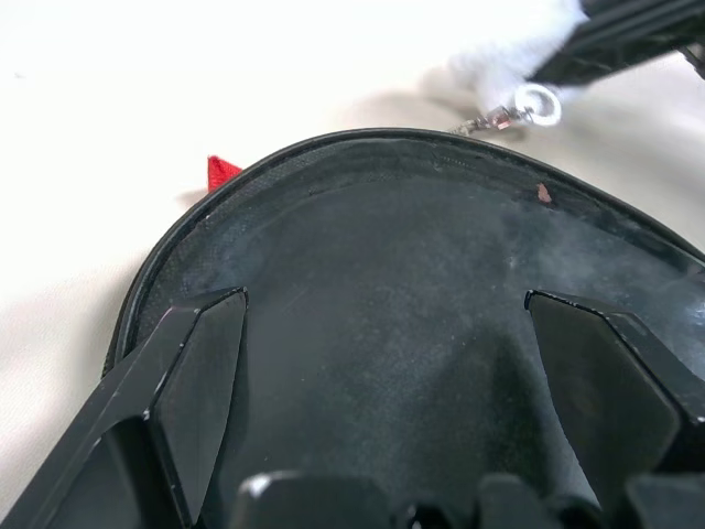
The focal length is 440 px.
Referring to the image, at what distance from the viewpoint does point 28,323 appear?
106 millimetres

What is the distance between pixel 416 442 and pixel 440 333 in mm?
29

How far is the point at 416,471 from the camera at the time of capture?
9.3 centimetres

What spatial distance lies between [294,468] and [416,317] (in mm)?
48

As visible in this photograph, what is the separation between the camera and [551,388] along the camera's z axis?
0.306 feet

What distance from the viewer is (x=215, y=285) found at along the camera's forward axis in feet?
0.358

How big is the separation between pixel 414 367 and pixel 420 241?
0.041 metres

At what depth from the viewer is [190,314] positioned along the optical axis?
0.073 metres

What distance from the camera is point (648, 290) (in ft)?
0.474

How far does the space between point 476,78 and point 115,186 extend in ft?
0.491

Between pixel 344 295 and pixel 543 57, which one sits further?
pixel 543 57

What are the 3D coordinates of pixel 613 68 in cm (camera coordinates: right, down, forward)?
(10.5, -8.0, 17.3)

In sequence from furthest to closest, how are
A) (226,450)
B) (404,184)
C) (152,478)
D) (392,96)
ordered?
(392,96), (404,184), (226,450), (152,478)

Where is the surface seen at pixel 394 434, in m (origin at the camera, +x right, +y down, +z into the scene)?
(0.009, 0.037, 0.096)

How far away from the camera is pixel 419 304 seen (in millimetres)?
117

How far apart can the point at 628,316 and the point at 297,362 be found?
6.8cm

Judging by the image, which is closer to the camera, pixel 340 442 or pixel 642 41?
pixel 340 442

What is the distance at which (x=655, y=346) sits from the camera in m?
0.069

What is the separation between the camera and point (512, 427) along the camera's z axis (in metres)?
0.102

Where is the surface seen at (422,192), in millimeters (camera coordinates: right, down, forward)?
(23, -25, 146)

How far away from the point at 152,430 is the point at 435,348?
71mm

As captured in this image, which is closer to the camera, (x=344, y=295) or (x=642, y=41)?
(x=344, y=295)

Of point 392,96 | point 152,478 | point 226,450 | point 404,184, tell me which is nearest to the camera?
point 152,478
